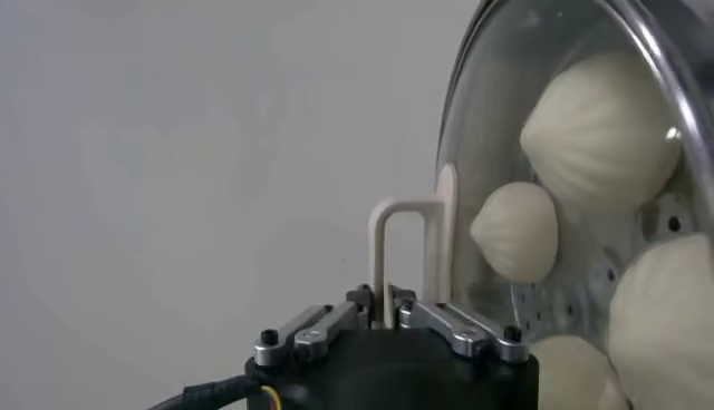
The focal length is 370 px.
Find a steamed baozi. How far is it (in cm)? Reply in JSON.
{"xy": [514, 226], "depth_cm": 26.5}
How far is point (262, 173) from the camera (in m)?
0.535
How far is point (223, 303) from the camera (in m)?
0.558
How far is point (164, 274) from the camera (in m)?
0.558
